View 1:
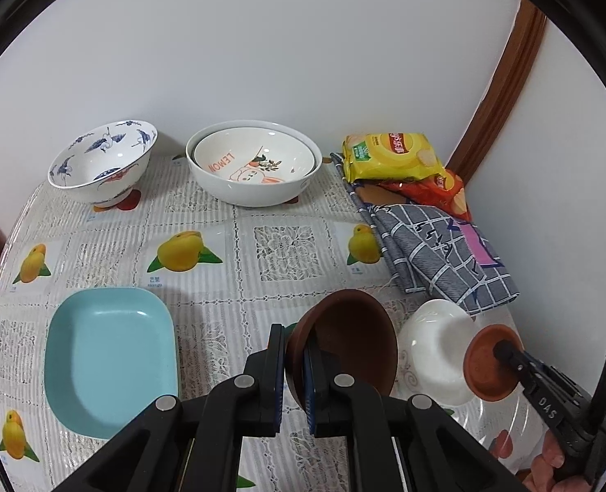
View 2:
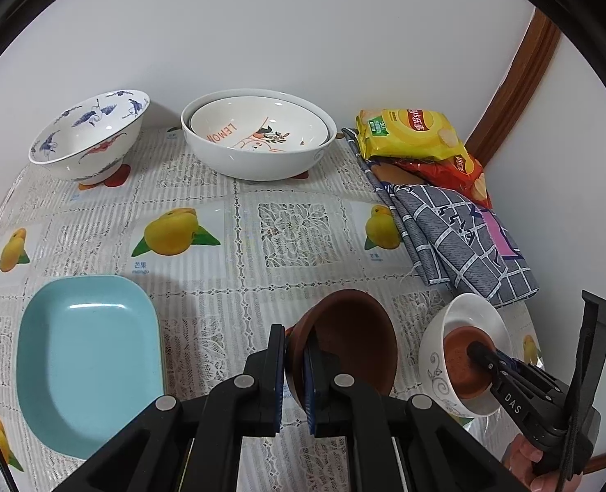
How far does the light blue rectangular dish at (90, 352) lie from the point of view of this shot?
Its depth is about 135 mm.
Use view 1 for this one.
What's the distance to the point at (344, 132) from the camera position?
Around 469 mm.
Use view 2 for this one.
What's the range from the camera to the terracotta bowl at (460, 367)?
That's 187 mm.
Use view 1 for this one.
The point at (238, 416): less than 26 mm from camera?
no
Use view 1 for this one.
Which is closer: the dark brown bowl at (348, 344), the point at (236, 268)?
The dark brown bowl at (348, 344), by the look of it.
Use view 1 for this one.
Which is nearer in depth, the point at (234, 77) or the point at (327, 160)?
That would be the point at (234, 77).
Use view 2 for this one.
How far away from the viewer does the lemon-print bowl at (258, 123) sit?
About 353 mm from the camera.
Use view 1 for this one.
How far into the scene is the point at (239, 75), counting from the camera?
Looks like 335 mm.
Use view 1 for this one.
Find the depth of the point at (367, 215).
Estimated at 386 mm.
